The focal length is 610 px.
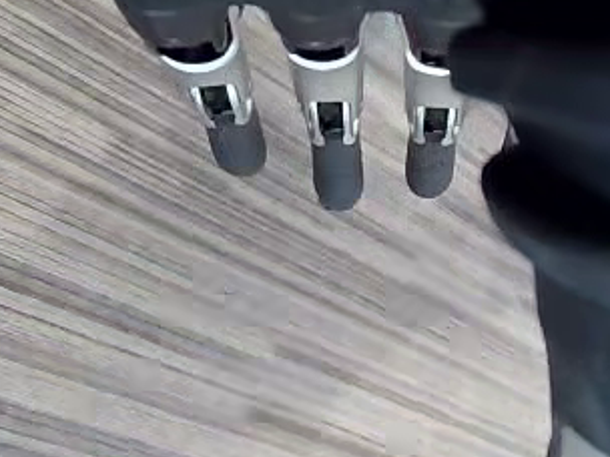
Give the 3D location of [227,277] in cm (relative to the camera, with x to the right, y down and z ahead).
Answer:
(-6.8, 4.6, 56.3)

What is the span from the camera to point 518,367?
26.44 inches

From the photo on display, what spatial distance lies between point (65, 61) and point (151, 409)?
11.55 inches

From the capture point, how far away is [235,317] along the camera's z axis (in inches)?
22.11

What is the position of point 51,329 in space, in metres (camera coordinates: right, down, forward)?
(-0.198, 0.083, 0.510)

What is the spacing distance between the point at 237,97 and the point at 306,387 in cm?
46.1

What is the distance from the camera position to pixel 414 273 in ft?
2.073

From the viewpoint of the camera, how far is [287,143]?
59.4 centimetres

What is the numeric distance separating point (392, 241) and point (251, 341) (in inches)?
7.02

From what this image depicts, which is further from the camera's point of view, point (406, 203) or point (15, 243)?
point (406, 203)

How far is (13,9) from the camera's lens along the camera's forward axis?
1.719 feet

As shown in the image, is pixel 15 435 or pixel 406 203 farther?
pixel 406 203

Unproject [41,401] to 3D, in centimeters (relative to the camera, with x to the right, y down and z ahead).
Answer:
(-20.4, 13.9, 50.3)

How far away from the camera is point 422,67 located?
0.145 meters

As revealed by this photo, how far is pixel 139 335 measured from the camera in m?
0.532

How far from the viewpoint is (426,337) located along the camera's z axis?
2.067 ft

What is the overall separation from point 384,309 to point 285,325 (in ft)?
0.351

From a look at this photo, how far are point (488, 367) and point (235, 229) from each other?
0.324 metres

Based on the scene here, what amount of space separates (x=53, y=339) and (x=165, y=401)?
0.333 ft

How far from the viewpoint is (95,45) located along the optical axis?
543 mm
